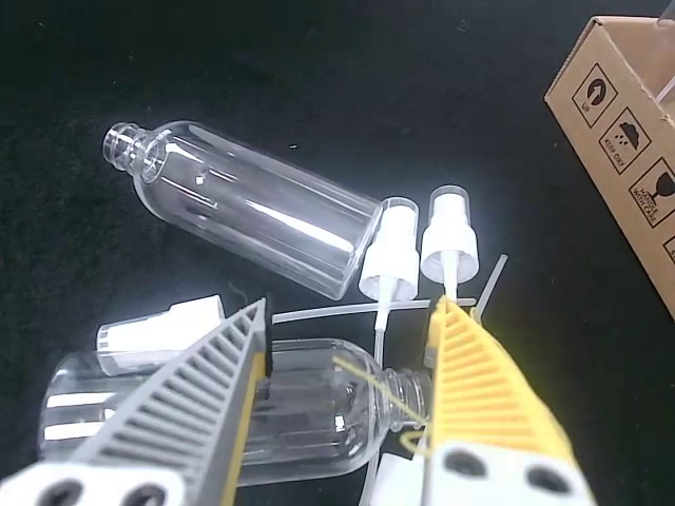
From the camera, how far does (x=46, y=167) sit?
9.06 inches

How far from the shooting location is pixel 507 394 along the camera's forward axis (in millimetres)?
94

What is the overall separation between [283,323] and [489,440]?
12.3 centimetres

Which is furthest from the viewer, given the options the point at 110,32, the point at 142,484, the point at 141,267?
the point at 110,32

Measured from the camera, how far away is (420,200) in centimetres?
24.3

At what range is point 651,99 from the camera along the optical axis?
21.8 cm

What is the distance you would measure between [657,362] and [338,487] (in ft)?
0.485

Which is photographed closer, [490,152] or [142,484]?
[142,484]

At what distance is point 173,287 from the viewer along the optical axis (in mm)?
202

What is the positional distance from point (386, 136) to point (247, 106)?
79 mm

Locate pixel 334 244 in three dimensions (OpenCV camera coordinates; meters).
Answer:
(0.004, -0.002, 0.185)

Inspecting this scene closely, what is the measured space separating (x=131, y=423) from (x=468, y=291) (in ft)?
0.541

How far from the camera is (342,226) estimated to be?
0.187 meters

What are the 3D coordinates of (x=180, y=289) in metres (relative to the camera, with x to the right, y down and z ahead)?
(-0.060, 0.017, 0.202)

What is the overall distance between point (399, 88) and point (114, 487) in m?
0.268

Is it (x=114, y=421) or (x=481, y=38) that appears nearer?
(x=114, y=421)

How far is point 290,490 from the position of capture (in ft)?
0.542

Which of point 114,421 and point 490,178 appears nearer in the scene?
point 114,421

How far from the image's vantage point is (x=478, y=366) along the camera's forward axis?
0.343 feet

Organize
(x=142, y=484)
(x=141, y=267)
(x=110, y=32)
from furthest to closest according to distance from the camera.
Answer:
(x=110, y=32) → (x=141, y=267) → (x=142, y=484)

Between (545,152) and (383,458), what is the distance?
19.4 centimetres

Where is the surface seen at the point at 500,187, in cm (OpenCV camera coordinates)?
(9.3, -3.2, 25.4)

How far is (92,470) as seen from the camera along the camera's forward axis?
0.072 metres
